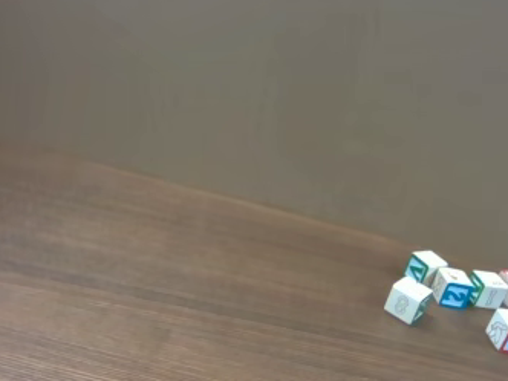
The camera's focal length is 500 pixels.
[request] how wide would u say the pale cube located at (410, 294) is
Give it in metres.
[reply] About 0.04 m
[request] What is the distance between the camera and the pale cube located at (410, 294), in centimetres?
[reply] About 46 cm
